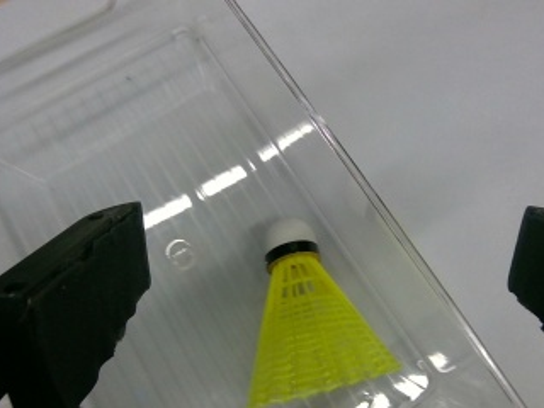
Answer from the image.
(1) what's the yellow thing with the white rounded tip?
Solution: it's a badminton shuttlecock.
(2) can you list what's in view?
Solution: shuttlecock, clear plastic tray, black gripper fingers, white surface
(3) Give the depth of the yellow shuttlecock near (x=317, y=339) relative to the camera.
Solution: Judging by eye, the yellow shuttlecock near (x=317, y=339) is 17.3 cm from the camera.
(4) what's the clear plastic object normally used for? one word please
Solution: storage
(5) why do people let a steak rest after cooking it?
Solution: resting helps the meat hold on to its juices when you cut it.
